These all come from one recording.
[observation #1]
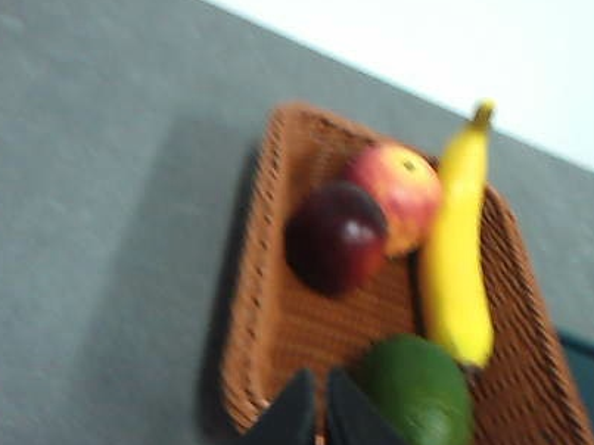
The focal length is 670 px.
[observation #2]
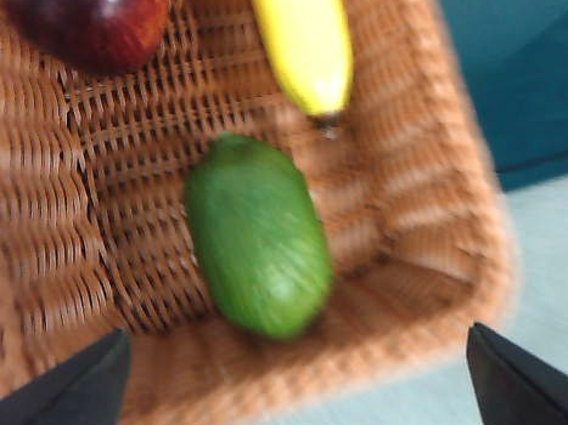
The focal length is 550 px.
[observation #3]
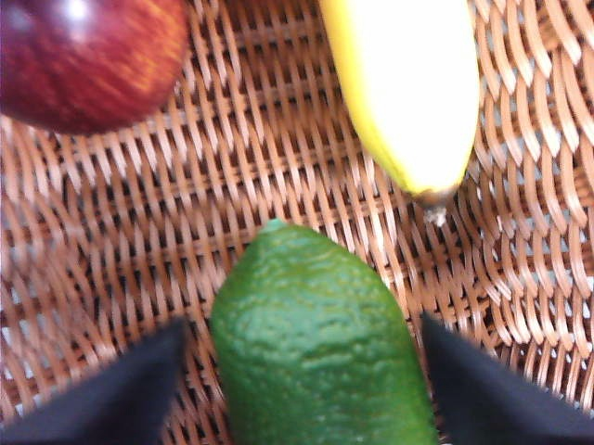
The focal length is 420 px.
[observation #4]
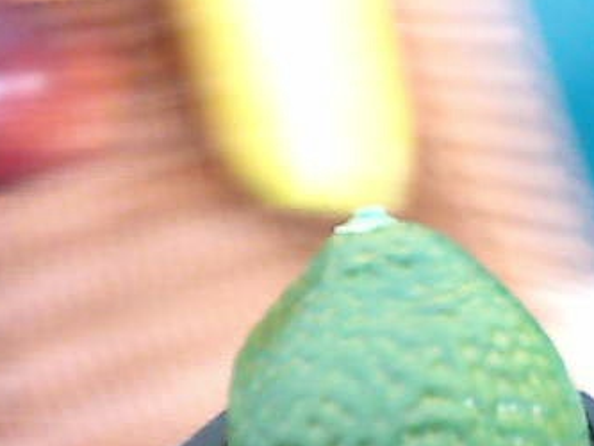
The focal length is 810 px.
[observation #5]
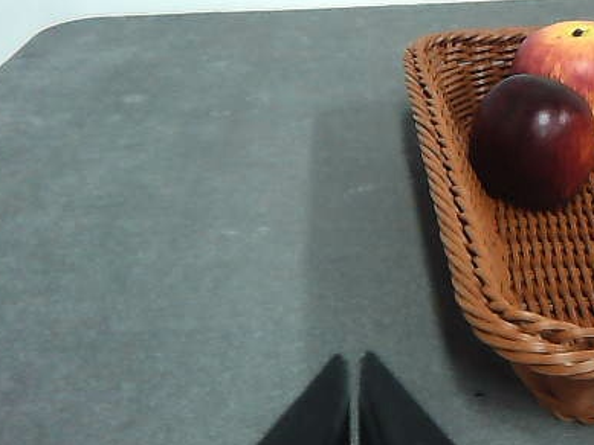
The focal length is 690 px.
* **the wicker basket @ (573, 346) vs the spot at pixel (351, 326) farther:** spot at pixel (351, 326)
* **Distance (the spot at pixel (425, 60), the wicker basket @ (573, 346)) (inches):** 9
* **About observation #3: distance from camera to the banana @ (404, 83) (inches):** 4
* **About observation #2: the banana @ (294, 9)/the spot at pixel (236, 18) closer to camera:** banana @ (294, 9)
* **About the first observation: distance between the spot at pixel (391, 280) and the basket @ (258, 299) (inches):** 6
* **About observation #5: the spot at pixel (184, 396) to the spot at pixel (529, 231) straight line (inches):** 7
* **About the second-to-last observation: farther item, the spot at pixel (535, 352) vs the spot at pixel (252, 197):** spot at pixel (252, 197)
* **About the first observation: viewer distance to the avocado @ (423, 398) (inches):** 12
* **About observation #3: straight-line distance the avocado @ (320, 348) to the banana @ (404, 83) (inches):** 3
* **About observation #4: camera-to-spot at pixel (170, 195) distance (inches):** 11
